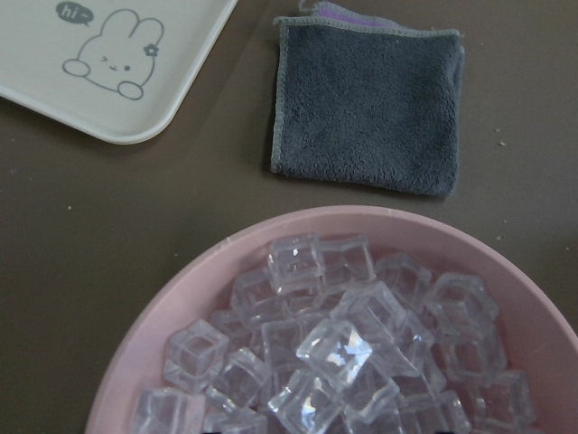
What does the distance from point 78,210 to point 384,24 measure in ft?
0.80

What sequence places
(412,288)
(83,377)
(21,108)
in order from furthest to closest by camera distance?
(21,108), (83,377), (412,288)

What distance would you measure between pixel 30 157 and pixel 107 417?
19.0 centimetres

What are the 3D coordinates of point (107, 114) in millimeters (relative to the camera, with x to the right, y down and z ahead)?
(-122, -68, 279)

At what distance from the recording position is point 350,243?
0.19 metres

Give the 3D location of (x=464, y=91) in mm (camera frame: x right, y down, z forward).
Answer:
(125, -88, 298)

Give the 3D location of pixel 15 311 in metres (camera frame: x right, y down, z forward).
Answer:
(-0.164, 0.057, 0.249)

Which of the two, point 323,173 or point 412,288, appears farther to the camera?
point 323,173

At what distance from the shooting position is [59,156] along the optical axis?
27.2cm

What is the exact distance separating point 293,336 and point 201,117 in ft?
0.54

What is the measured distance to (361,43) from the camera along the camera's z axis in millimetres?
290

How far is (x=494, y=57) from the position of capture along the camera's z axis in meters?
0.31

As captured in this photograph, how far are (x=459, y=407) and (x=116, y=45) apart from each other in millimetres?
304

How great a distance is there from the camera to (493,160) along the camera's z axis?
11.31 inches

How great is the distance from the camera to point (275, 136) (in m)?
0.27

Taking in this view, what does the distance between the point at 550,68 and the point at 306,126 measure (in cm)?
19.0

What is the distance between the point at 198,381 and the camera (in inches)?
7.39

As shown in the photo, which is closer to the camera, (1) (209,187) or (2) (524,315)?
(2) (524,315)

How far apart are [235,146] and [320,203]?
0.225ft

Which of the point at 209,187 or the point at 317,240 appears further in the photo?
the point at 209,187

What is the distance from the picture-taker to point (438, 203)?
27.8 cm

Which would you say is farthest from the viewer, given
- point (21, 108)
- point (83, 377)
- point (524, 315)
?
point (21, 108)

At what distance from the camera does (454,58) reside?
0.943ft
